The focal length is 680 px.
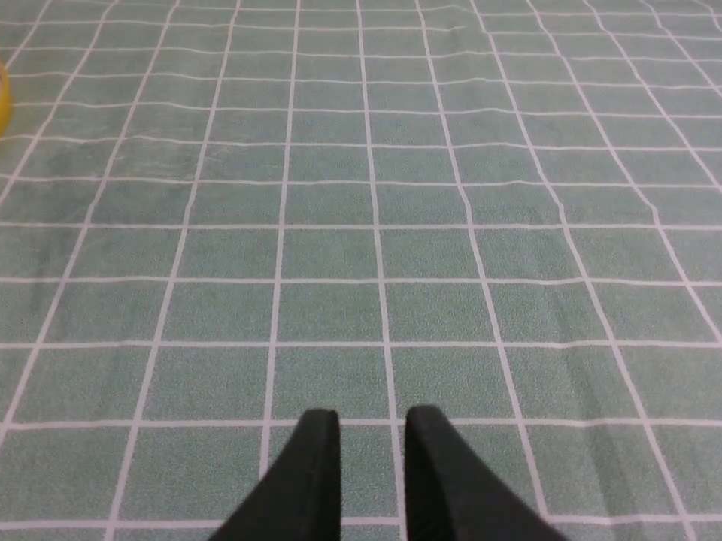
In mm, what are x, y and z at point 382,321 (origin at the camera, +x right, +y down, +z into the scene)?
(9, 23, 299)

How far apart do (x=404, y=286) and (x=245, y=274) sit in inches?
2.95

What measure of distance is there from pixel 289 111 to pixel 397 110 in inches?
2.71

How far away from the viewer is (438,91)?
46.1 cm

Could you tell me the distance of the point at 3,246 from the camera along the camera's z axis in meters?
0.328

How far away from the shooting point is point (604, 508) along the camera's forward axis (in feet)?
0.772

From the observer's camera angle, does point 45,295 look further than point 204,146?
No

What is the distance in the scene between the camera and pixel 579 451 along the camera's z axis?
0.827 feet

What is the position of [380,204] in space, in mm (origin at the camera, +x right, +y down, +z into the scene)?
(10, -36, 364)

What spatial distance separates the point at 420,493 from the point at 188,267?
24.4cm

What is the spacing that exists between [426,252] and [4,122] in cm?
26.9

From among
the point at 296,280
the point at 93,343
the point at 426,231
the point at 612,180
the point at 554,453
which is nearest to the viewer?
the point at 554,453

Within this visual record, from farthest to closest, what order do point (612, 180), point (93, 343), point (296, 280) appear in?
point (612, 180), point (296, 280), point (93, 343)

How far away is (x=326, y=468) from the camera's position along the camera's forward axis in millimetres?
95

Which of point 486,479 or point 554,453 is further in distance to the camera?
point 554,453

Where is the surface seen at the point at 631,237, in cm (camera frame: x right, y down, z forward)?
(13.6, -1.7, 34.9)

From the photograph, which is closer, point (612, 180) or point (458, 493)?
point (458, 493)

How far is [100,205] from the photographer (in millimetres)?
356

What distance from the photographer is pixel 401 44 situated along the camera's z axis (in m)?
0.515

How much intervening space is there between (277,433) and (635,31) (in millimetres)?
447

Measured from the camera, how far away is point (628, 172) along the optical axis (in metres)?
0.392

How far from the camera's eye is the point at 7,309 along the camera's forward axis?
0.975 feet

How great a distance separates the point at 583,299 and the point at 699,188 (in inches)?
4.83
